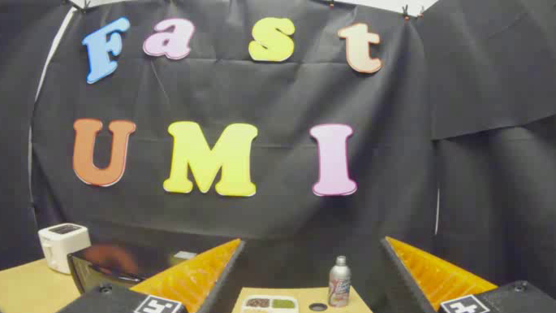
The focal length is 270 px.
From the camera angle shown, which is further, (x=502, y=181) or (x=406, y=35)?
(x=406, y=35)

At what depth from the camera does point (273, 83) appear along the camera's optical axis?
3.280ft

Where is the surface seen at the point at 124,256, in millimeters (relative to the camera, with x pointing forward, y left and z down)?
(838, 620, 452)

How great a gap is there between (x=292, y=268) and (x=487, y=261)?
28.01 inches

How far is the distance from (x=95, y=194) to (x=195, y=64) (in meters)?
0.72

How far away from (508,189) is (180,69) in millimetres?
1287

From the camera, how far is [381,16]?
1.07 m

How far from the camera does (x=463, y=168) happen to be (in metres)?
0.78

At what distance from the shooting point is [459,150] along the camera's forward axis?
80.1 centimetres

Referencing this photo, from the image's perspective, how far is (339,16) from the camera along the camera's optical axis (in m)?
1.07

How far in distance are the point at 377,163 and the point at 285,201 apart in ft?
1.31

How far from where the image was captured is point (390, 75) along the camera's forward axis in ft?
3.27

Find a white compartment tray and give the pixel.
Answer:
[269, 308]

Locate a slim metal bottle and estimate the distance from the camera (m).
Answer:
(339, 281), 0.650 m

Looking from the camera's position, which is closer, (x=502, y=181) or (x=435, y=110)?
(x=502, y=181)

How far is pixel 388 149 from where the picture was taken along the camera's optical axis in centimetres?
98.4

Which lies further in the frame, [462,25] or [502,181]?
[462,25]

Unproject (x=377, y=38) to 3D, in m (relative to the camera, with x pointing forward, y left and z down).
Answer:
(1.042, -0.449, -0.621)

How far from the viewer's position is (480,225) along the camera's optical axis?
0.67m
